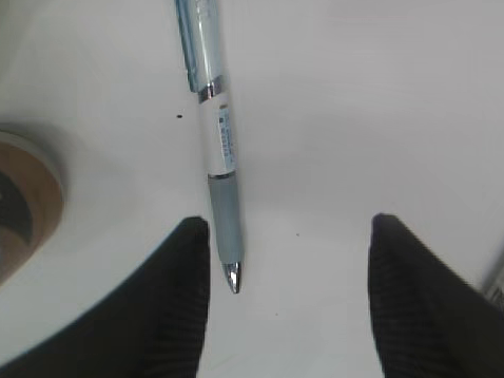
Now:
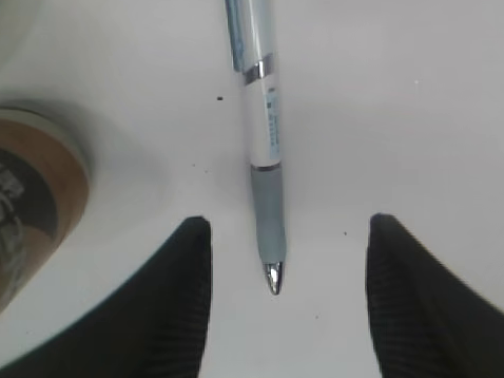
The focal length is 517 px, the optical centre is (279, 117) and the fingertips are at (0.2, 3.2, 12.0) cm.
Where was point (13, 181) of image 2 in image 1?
out of view
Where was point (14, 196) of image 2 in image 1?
out of view
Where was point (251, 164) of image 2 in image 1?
[208, 173]
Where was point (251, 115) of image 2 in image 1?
[206, 130]
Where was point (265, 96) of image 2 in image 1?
[217, 112]
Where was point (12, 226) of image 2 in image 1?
out of view
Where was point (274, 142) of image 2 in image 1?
[228, 153]
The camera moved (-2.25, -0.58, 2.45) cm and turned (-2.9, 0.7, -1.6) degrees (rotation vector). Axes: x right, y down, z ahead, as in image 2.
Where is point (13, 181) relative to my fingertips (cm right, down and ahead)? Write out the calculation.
Match in image 1: out of view, so can't triangulate
Depth by eye ≈ 15.2 cm
Right of the camera = (x - centre x) × depth / focal length = (13 - 279) × 15.2 / 517 = -7.8 cm
Down from the camera = (y - centre y) × depth / focal length = (181 - 117) × 15.2 / 517 = 1.9 cm
From the fingertips = (right, down, depth) - fingertips = (-7.8, 1.9, 15.2) - (0.2, 3.2, 12.0) = (-8.0, -1.3, 3.2) cm
Would the fingertips close on that exact spot? no
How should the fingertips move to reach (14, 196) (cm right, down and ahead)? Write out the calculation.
Match in image 1: out of view, so can't triangulate
Depth by eye ≈ 14.9 cm
Right of the camera = (x - centre x) × depth / focal length = (14 - 279) × 14.9 / 517 = -7.6 cm
Down from the camera = (y - centre y) × depth / focal length = (196 - 117) × 14.9 / 517 = 2.3 cm
From the fingertips = (right, down, depth) - fingertips = (-7.6, 2.3, 14.9) - (0.2, 3.2, 12.0) = (-7.8, -0.9, 2.9) cm
Would the fingertips close on that exact spot? no
